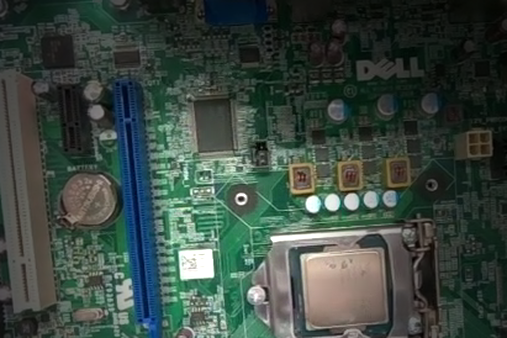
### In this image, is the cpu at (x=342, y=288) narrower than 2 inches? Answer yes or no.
yes

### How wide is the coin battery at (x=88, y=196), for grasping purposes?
around 0.9 inches

